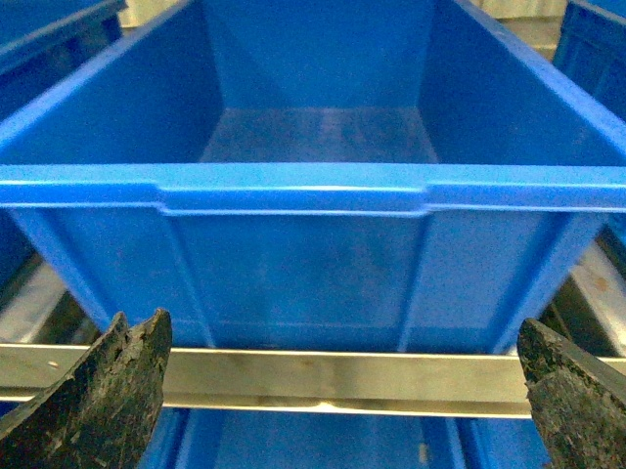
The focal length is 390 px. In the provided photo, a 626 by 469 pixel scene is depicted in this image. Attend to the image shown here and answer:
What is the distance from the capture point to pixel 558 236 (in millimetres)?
188

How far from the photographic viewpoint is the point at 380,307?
0.233m

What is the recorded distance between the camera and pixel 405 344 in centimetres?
25.4

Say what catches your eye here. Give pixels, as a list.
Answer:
- metal rail (342, 375)

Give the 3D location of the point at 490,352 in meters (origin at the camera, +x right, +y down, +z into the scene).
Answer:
(0.118, 0.076, 0.258)

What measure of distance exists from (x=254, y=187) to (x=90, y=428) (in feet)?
0.362

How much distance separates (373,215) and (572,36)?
537mm

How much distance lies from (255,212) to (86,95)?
0.188m

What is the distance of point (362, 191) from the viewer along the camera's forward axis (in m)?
0.162

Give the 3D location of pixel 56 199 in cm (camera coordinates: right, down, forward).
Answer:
(-11.7, -1.8, 17.6)

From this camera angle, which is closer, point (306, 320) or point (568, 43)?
point (306, 320)

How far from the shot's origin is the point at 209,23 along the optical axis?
21.31 inches

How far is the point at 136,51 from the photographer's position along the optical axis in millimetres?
342

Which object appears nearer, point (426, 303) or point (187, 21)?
point (426, 303)

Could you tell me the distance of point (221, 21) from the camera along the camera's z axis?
0.542 metres

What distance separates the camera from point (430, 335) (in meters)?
0.252

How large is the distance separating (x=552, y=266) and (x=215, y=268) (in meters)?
0.177

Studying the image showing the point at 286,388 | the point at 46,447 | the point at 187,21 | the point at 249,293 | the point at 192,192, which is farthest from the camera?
the point at 187,21
